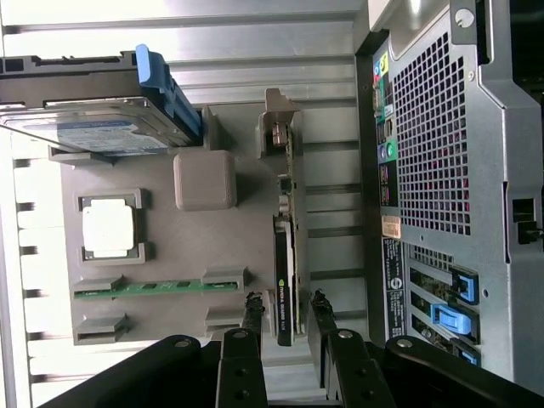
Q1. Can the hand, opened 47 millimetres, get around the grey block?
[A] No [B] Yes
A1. [B] Yes

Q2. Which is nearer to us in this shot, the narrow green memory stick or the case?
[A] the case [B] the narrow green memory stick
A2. [A] the case

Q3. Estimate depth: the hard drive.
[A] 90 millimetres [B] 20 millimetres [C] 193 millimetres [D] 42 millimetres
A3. [C] 193 millimetres

